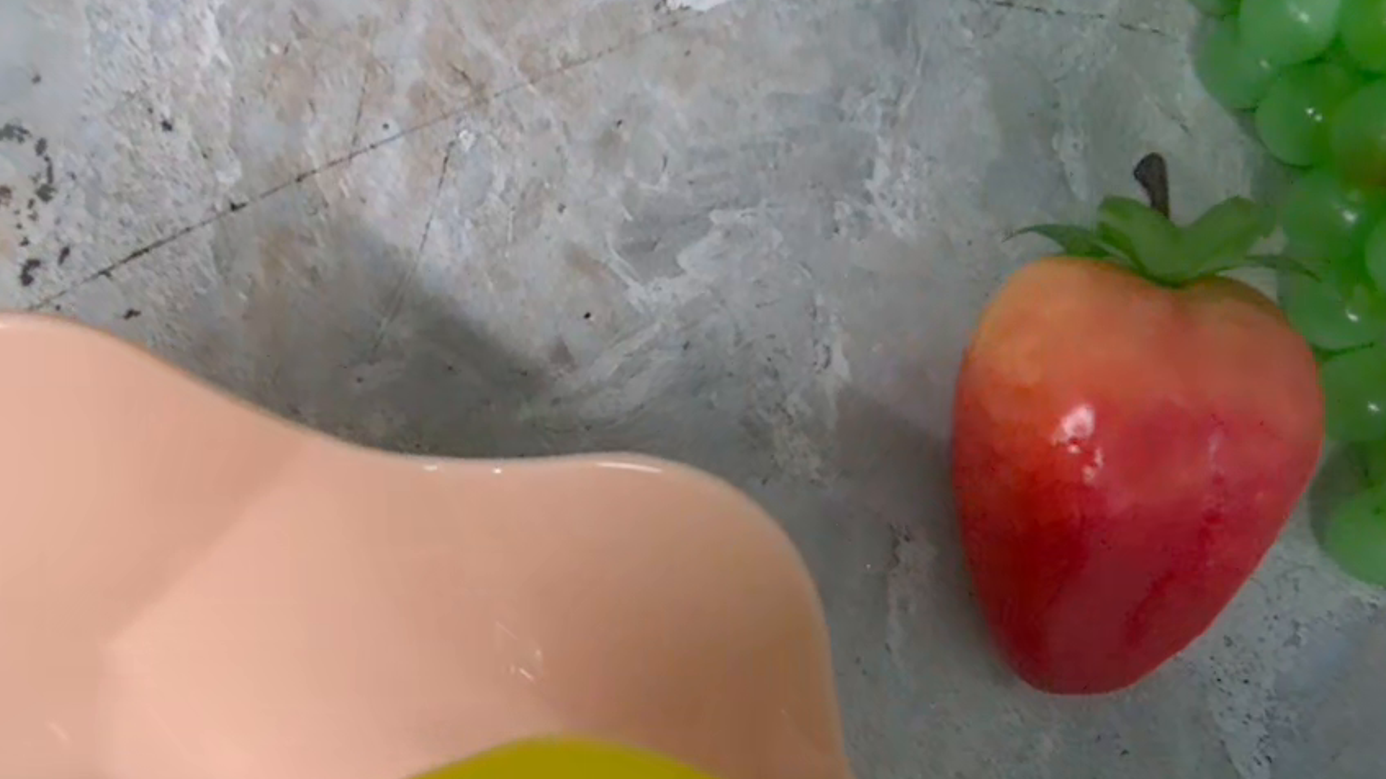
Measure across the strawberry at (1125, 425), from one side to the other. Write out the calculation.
Physical size ≈ 6.1 cm
Opposite edges: (1005, 283), (1251, 574)
Size in the image = √((1251 − 1005)² + (574 − 283)²) = 381 px
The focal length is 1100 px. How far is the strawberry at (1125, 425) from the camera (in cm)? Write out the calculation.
Distance from the camera = focal length × physical size / size in the image = 1100 × 6.1 / 381 = 17.6 cm
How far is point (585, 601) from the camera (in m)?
0.155
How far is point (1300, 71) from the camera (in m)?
0.216
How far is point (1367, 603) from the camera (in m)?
0.230
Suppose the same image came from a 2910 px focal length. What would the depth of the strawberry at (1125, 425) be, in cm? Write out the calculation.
Distance from the camera = focal length × physical size / size in the image = 2910 × 6.1 / 381 = 46.6 cm
